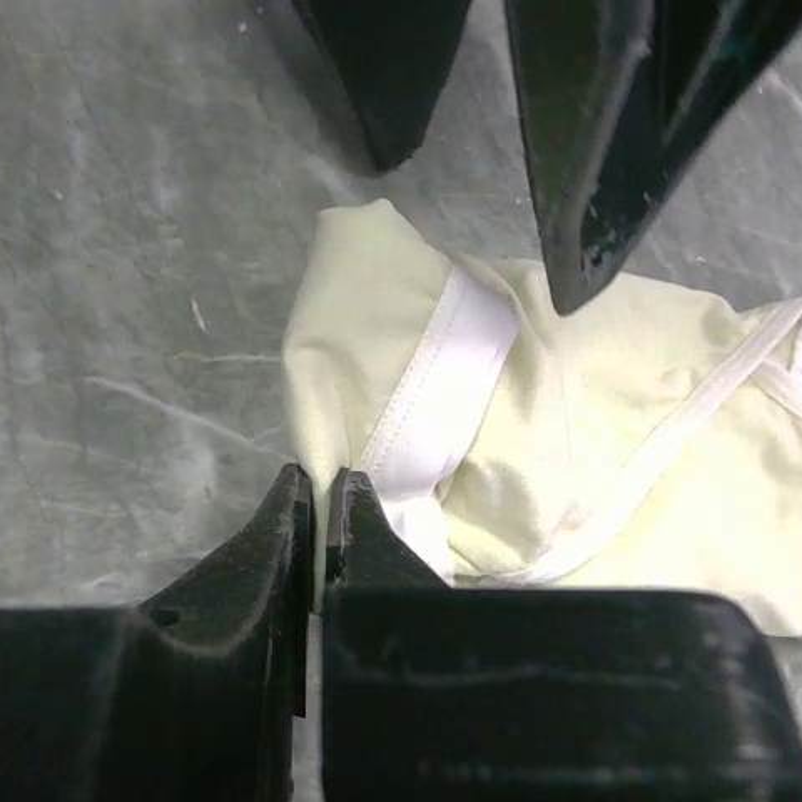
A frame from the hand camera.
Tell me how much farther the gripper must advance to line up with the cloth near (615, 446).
2.7 cm
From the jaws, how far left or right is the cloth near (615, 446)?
7.0 cm right
